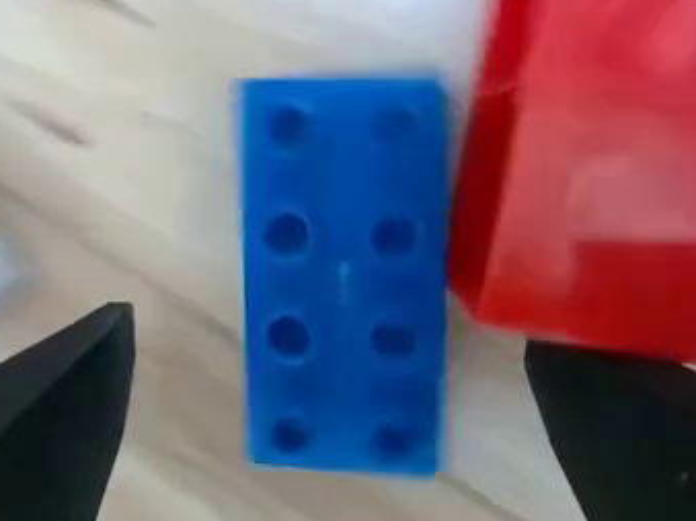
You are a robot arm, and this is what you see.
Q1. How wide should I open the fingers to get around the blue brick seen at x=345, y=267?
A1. 0.031 m

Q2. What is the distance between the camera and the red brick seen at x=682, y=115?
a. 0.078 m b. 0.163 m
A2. a.

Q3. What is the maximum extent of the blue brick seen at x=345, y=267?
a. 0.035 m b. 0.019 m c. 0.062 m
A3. c.

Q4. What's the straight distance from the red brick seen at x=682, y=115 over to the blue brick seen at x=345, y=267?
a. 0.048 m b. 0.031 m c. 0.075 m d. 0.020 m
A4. a.

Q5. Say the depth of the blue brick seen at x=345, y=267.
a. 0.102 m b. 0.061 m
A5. a.

